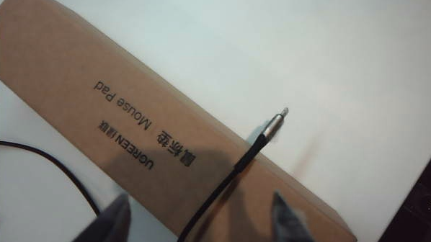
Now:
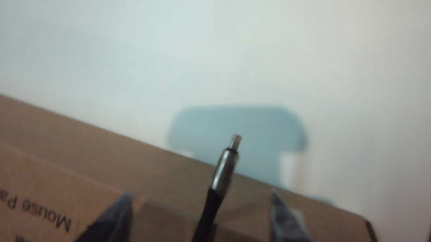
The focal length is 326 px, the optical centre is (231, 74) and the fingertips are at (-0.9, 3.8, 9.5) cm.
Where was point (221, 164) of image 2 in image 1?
[273, 121]
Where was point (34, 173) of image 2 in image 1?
[136, 82]
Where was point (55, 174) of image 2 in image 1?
[152, 88]
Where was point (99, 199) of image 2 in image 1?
[179, 116]
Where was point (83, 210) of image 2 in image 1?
[164, 119]
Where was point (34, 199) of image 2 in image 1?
[129, 100]
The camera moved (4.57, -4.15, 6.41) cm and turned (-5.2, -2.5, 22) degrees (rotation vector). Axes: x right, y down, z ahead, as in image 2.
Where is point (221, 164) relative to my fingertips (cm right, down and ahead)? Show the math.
Match in image 1: (273, 121)
Lens distortion: small
With the camera's turn undone = (273, 121) rotated by (5.2, 2.5, -22) degrees = (296, 70)
Disparity in y = 70 - 164 = -94 px
Pixels from centre = 70 - 74 = -4 px
Depth = (focal length * move down - pixels from centre * move ahead) / disparity = (326 * (-4.15) - (-4) * 6.41) / (-94) = (-1352.9 - (-25.64)) / (-94) = -1327.26 / (-94) = 14.1 cm
Right of the camera = (x - centre x) * depth / focal length = (221 - 231) * 14.1 / 326 = -0.4 cm
Down from the camera = (y - centre y) * depth / focal length = (164 - 74) * 14.1 / 326 = 3.9 cm
From the fingertips = (right, down, depth) - fingertips = (-0.4, 3.9, 14.1) - (-0.9, 3.8, 9.5) = (0.5, 0.1, 4.6) cm
Would the fingertips close on that exact spot? no
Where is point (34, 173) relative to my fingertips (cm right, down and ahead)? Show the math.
Match in image 1: (136, 82)
Lens distortion: small
With the camera's turn undone = (136, 82) rotated by (5.2, 2.5, -22) degrees = (155, 85)
Disparity in x = 155 - 34 = 121 px
Pixels from centre = 155 - 231 = -76 px
Depth = (focal length * move right - pixels from centre * move ahead) / disparity = (326 * 4.57 - (-76) * 6.41) / 121 = (1489.82 - (-487.16)) / 121 = 1976.98 / 121 = 16.3 cm
Right of the camera = (x - centre x) * depth / focal length = (34 - 231) * 16.3 / 326 = -9.9 cm
Down from the camera = (y - centre y) * depth / focal length = (173 - 74) * 16.3 / 326 = 5.0 cm
From the fingertips = (right, down, depth) - fingertips = (-9.9, 5.0, 16.3) - (-0.9, 3.8, 9.5) = (-9.0, 1.2, 6.8) cm
Would the fingertips close on that exact spot? no
